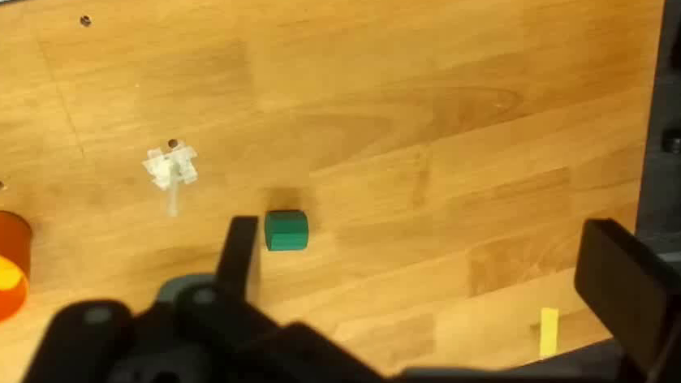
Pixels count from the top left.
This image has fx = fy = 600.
Input: Find the distance between point column 550, row 273 and the camera.
Output: 76.0 cm
Input: Report the depth value at point column 370, row 382.
Output: 8.7 cm
Input: Give me the range from the camera to point column 89, row 105.
Output: 51.0 cm
Input: Estimate the camera's range to point column 21, row 62.
Output: 47.7 cm
